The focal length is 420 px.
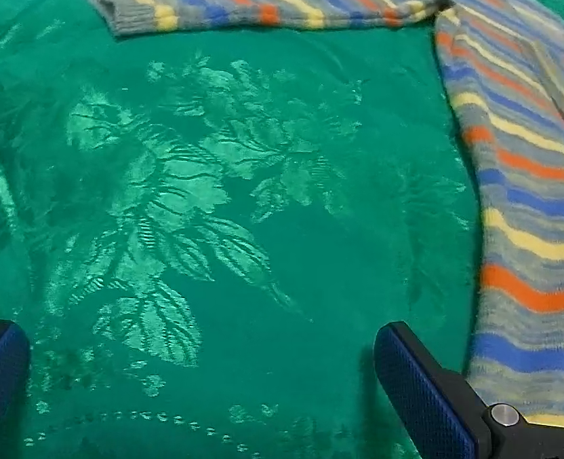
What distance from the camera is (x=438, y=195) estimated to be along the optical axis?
0.18 meters

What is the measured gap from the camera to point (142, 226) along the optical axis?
0.447ft

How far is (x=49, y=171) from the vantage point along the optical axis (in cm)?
13.6

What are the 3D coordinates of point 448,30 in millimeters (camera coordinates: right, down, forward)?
(118, -127, 242)

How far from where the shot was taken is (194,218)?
5.64 inches

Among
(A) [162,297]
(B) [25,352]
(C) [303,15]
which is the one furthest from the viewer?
(C) [303,15]

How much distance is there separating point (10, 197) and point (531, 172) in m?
0.25

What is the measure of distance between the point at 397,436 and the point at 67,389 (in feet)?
0.35

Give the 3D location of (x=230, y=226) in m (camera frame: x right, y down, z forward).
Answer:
(-0.018, -0.001, 0.145)

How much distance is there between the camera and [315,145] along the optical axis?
0.17m

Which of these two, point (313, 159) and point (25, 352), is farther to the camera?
point (313, 159)

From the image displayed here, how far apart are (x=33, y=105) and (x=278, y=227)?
0.374 ft

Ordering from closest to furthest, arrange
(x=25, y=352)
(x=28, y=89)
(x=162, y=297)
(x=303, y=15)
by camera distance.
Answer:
(x=25, y=352) → (x=162, y=297) → (x=28, y=89) → (x=303, y=15)

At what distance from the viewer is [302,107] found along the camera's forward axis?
7.21 inches

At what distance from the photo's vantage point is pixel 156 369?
0.12 m

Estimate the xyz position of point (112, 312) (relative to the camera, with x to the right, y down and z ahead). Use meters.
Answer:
(-0.052, 0.027, 0.120)

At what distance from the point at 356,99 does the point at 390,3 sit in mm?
106

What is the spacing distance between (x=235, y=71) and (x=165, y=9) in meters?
0.06

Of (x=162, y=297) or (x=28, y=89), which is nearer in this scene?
(x=162, y=297)

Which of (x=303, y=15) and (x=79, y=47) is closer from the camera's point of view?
(x=79, y=47)

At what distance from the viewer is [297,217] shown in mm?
154

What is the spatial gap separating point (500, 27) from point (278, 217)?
30.0cm

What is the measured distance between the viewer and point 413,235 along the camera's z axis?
6.50 inches
